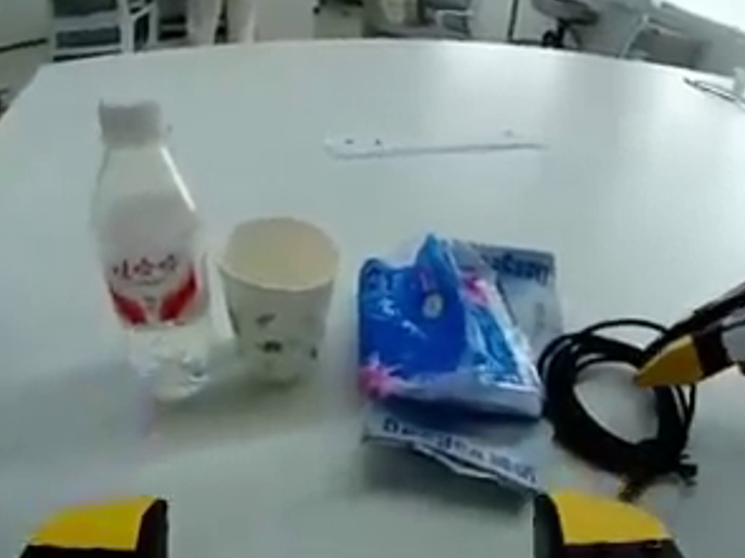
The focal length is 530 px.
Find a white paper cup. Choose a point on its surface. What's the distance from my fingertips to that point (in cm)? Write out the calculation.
Where the fingertips would meet: at (342, 474), depth ≈ 12.4 cm
White paper cup: at (276, 261), depth ≈ 30.7 cm
Ahead = object depth - fingertip depth = 30.7 - 12.4 = 18.3 cm
Right of the fingertips ≈ -4.2 cm
Down from the fingertips ≈ -5.5 cm
Total distance = sqrt(ahead^2 + right^2 + down^2) = sqrt(18.3^2 + (-4.2)^2 + (-5.5)^2) = 19.6 cm
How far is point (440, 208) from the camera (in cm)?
49.9
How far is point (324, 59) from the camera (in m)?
0.942
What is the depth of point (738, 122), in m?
1.009
